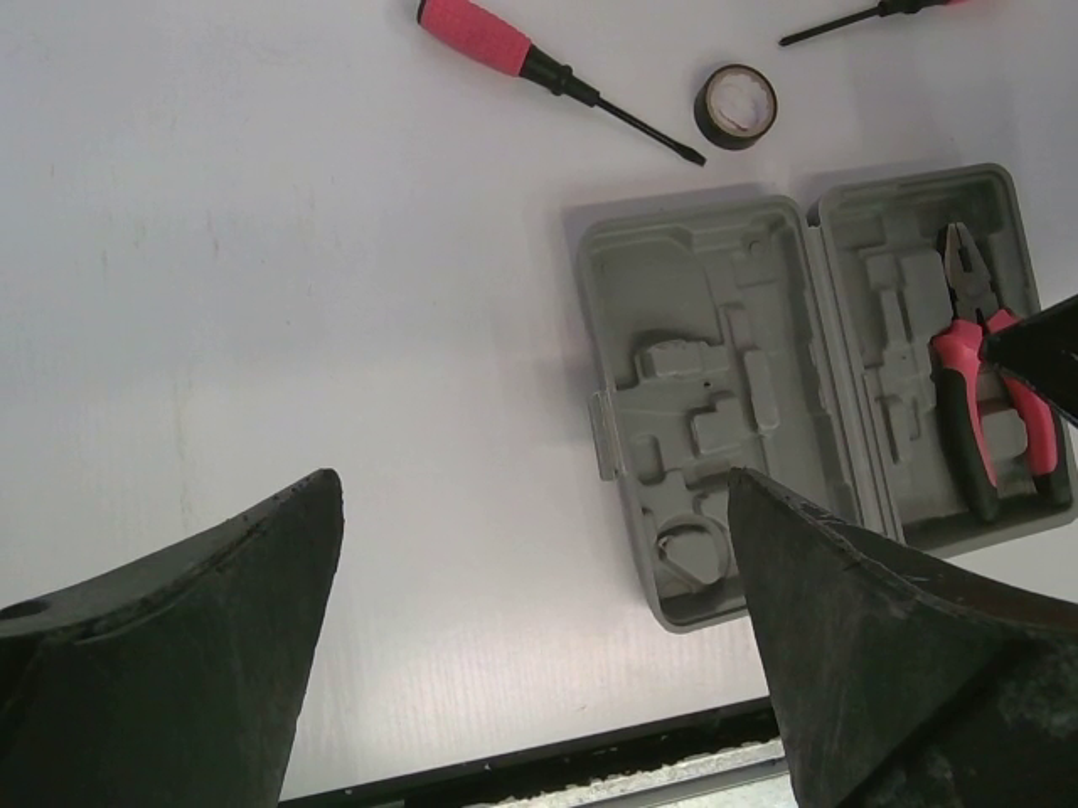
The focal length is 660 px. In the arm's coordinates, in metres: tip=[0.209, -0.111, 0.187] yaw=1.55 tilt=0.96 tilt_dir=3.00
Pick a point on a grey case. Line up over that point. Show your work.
Grey case: at (762, 337)
Where the gripper would land: (479, 469)
Gap right in the image ≈ 0.147 m
Gap up in the image ≈ 0.067 m
Image right, in the arm's axes = (cos(yaw), sin(yaw)) = (cos(1.55), sin(1.55)) = (0.021, 1.000)
Image up, in the arm's axes = (-sin(yaw), cos(yaw)) = (-1.000, 0.021)
Move = gap right × image right + gap up × image up = 0.147 × (0.021, 1.000) + 0.067 × (-1.000, 0.021) = (-0.064, 0.148) m
New position = tip + move = (0.209, -0.111) + (-0.064, 0.148) = (0.145, 0.037) m
Length of the move = √((-0.064)² + 0.148²) = 0.161 m
Already lined up (within 0.02 m)? 0.161 ≥ 0.02, so no
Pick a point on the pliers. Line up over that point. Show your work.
Pliers: at (979, 312)
Where the gripper would land: (479, 469)
Gap right in the image ≈ 0.267 m
Gap up in the image ≈ 0.082 m
Image right, in the arm's axes = (cos(yaw), sin(yaw)) = (cos(1.55), sin(1.55)) = (0.021, 1.000)
Image up, in the arm's axes = (-sin(yaw), cos(yaw)) = (-1.000, 0.021)
Move = gap right × image right + gap up × image up = 0.267 × (0.021, 1.000) + 0.082 × (-1.000, 0.021) = (-0.076, 0.269) m
New position = tip + move = (0.209, -0.111) + (-0.076, 0.269) = (0.133, 0.158) m
Length of the move = √((-0.076)² + 0.269²) = 0.280 m
Already lined up (within 0.02 m)? 0.280 ≥ 0.02, so no
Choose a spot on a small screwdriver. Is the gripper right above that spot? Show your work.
Small screwdriver: at (514, 54)
Where the gripper would land: (479, 469)
Gap right in the image ≈ 0.016 m
Gap up in the image ≈ 0.200 m
Image right, in the arm's axes = (cos(yaw), sin(yaw)) = (cos(1.55), sin(1.55)) = (0.021, 1.000)
Image up, in the arm's axes = (-sin(yaw), cos(yaw)) = (-1.000, 0.021)
Move = gap right × image right + gap up × image up = 0.016 × (0.021, 1.000) + 0.200 × (-1.000, 0.021) = (-0.200, 0.020) m
New position = tip + move = (0.209, -0.111) + (-0.200, 0.020) = (0.009, -0.091) m
Length of the move = √((-0.200)² + 0.020²) = 0.201 m
Lined up (within 0.02 m)? 0.201 ≥ 0.02, so no
